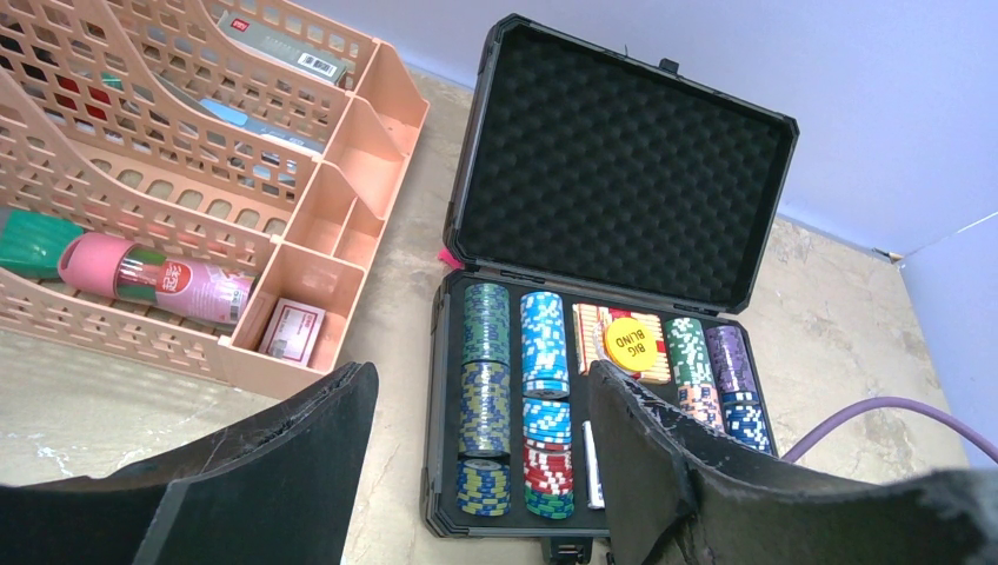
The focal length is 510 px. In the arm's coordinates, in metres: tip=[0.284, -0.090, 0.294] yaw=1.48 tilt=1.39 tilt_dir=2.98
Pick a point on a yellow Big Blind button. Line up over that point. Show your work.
Yellow Big Blind button: pixel (632, 350)
Spot straight below the gripper: (354, 505)
Offset right in the picture ≈ 0.206 m
Offset up in the picture ≈ 0.123 m
Picture right, in the arm's axes = (cos(yaw), sin(yaw)) = (cos(1.48), sin(1.48)) = (0.091, 0.996)
Picture up, in the arm's axes = (-sin(yaw), cos(yaw)) = (-0.996, 0.091)
Move = offset right × picture right + offset up × picture up = 0.206 × (0.091, 0.996) + 0.123 × (-0.996, 0.091) = (-0.104, 0.216) m
Goal = tip + move = (0.284, -0.090) + (-0.104, 0.216) = (0.180, 0.126) m
Distance to move = √((-0.104)² + 0.216²) = 0.240 m
Already lined up (within 0.02 m)? 0.240 ≥ 0.02, so no
